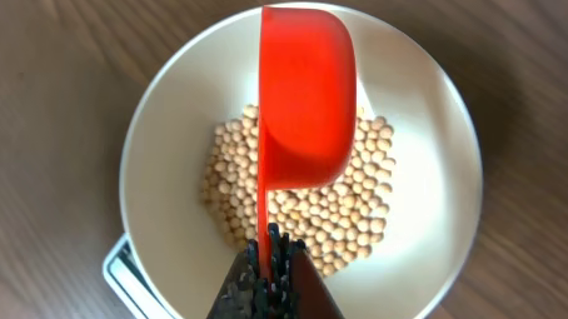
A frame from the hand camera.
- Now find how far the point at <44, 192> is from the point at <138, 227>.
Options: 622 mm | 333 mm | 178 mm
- 178 mm
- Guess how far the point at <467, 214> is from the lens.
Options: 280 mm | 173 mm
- 173 mm
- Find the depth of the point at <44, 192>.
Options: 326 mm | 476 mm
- 326 mm
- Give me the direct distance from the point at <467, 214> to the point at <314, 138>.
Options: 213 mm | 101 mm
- 101 mm
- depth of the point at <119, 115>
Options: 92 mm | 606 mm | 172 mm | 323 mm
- 323 mm
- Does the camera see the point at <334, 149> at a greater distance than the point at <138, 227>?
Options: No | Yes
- No
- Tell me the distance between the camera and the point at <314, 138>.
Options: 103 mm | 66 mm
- 103 mm
